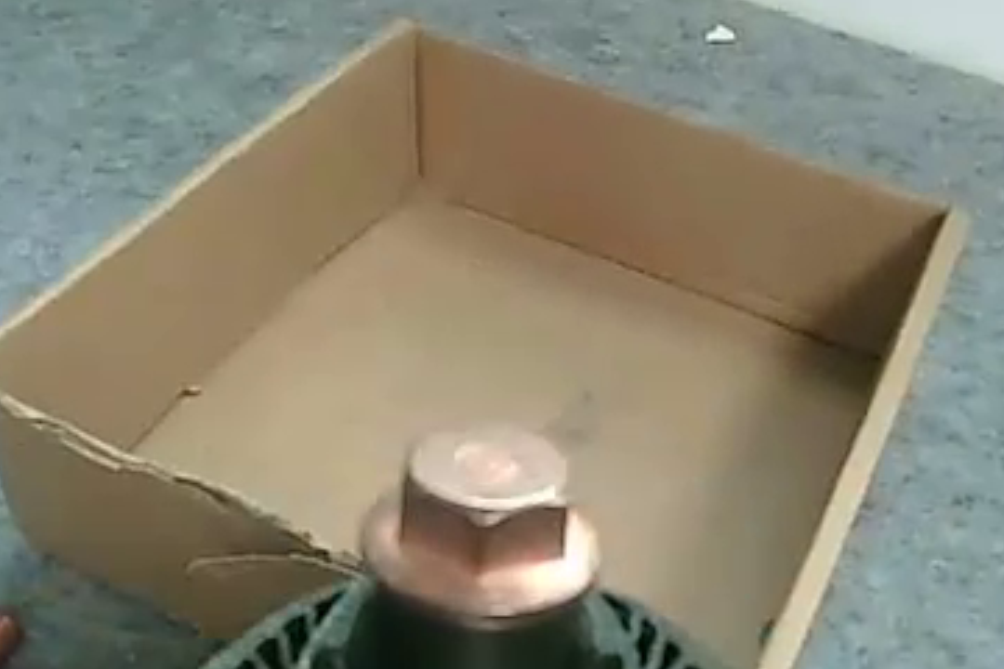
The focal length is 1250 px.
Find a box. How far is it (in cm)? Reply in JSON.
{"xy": [458, 238], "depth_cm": 34.6}
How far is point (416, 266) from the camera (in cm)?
33.5
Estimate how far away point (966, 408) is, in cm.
32.0
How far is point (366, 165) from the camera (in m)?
0.33
